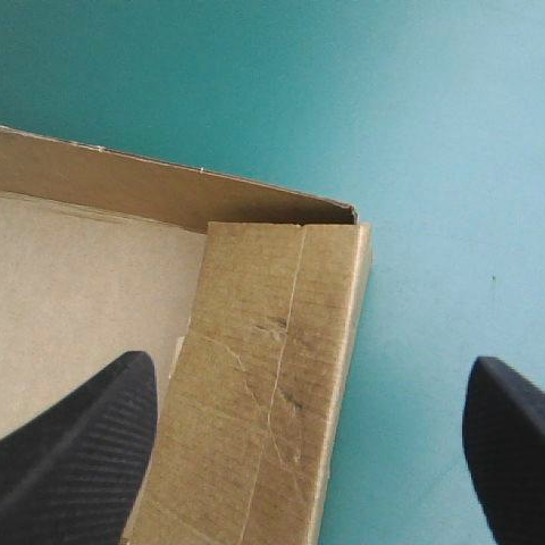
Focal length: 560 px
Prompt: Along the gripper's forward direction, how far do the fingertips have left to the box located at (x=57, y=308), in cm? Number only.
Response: 20.0

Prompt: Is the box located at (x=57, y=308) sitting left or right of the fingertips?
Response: left

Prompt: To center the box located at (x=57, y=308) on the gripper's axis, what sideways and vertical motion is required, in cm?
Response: left by 15.0, down by 8.1

